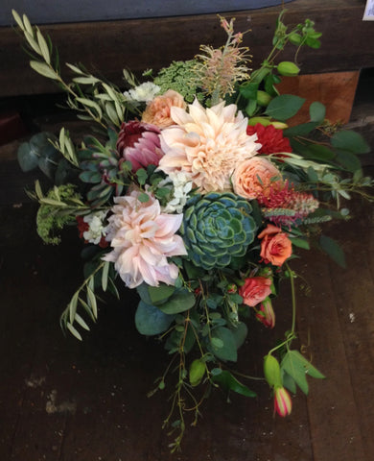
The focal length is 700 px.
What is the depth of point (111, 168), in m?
1.060
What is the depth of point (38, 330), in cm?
145.2
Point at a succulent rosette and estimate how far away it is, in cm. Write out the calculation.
Location: (217, 229)
Edge pixels: (197, 265), (235, 195)
Apparent size = √((235 - 197)² + (265 - 195)²) = 80 px
Physical size ≈ 11.8 cm
Distance = focal length · physical size / apparent size = 700 · 11.8 / 80 = 103.2 cm
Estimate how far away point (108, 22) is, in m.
1.344
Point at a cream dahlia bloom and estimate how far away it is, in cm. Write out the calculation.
Location: (206, 144)
Edge pixels: (164, 153), (256, 135)
Apparent size = √((256 - 164)² + (153 - 135)²) = 94 px
Physical size ≈ 13.8 cm
Distance = focal length · physical size / apparent size = 700 · 13.8 / 94 = 102.8 cm
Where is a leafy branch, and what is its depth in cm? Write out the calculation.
Location: (78, 99)
Edge pixels: (11, 12), (120, 123)
Apparent size = √((120 - 11)² + (123 - 12)²) = 156 px
Physical size ≈ 24.9 cm
Distance = focal length · physical size / apparent size = 700 · 24.9 / 156 = 111.7 cm
